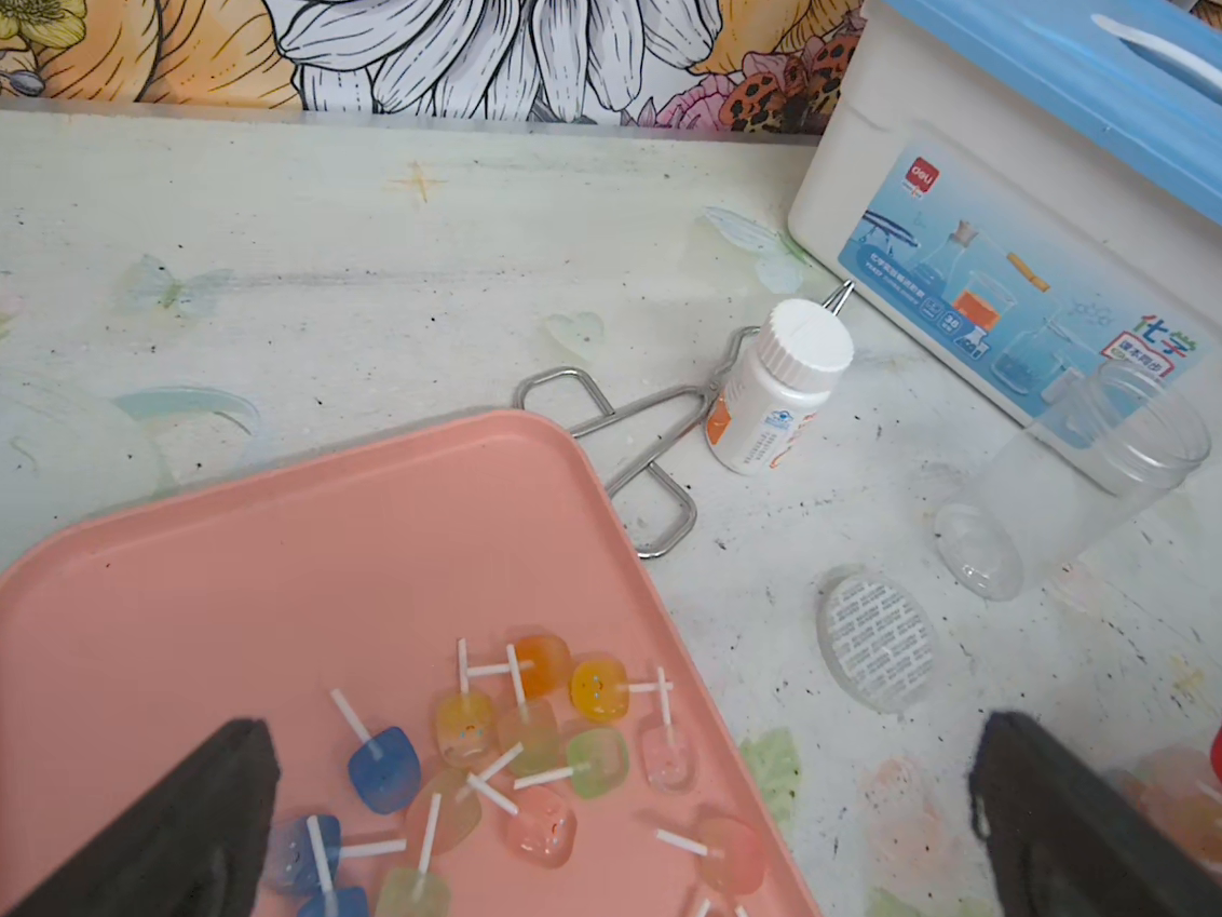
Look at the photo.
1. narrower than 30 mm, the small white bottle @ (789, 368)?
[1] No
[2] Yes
[1] No
